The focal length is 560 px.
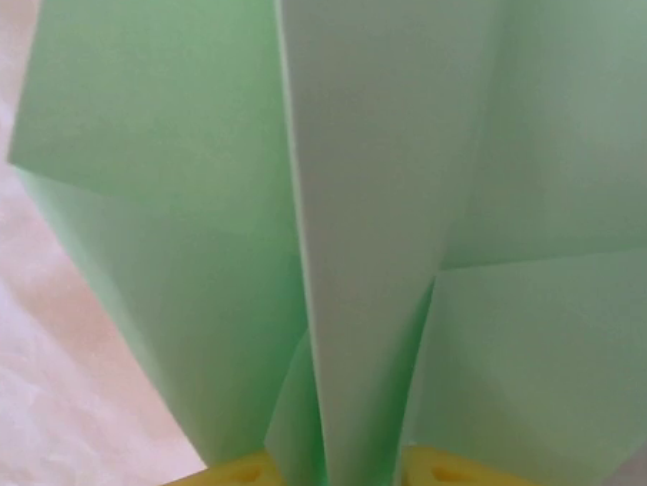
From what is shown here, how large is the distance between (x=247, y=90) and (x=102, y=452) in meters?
0.091

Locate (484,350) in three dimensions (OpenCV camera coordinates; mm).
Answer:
(28, 19, 97)

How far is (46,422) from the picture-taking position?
13.2 centimetres

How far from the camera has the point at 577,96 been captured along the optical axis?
8.7cm

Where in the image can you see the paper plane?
(373, 196)

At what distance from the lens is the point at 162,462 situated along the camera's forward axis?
124 millimetres

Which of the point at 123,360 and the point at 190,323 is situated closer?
the point at 190,323

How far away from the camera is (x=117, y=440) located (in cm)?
12.7

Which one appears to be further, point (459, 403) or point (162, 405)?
point (162, 405)

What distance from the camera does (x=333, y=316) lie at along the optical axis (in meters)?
0.092

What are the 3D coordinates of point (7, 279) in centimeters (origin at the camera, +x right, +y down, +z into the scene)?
(-6.9, 0.8, 12.5)

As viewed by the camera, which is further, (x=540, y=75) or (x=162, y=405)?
(x=162, y=405)

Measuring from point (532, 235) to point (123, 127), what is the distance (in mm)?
69

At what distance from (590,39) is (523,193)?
0.025m

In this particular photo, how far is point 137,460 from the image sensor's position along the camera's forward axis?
0.126 meters

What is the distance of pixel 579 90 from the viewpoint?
0.087 m

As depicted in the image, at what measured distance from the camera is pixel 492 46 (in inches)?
3.41

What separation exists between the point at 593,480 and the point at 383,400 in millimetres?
40
